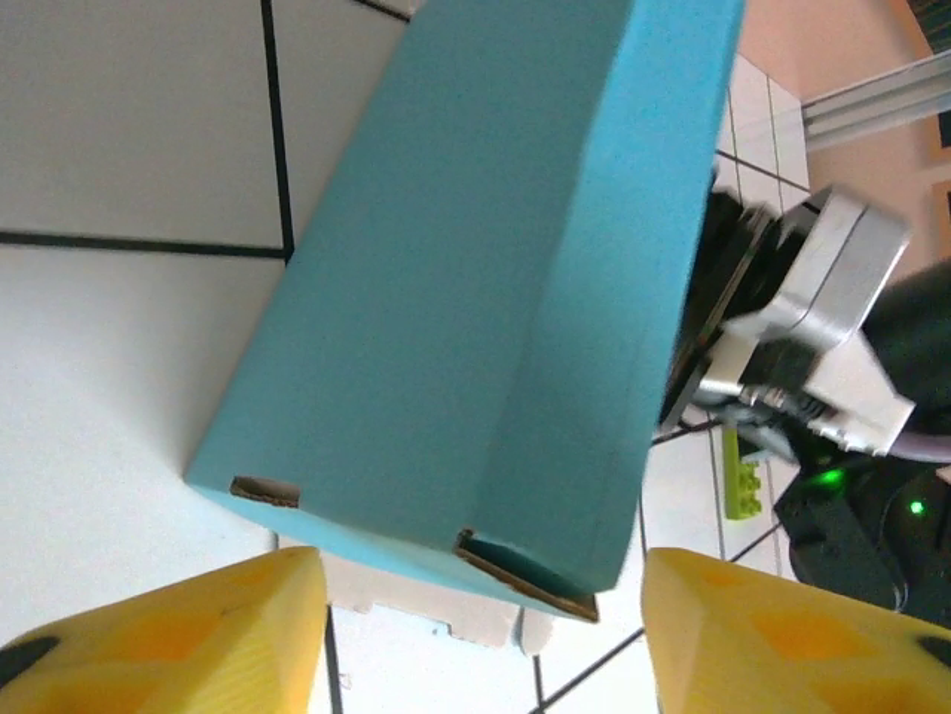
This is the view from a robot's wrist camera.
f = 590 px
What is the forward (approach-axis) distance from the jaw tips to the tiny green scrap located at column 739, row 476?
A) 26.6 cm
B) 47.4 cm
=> A
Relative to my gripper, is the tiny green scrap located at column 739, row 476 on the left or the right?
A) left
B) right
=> B
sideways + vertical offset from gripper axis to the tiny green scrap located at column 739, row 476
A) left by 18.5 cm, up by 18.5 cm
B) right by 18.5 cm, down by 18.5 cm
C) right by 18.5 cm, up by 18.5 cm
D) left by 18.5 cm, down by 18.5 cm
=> B
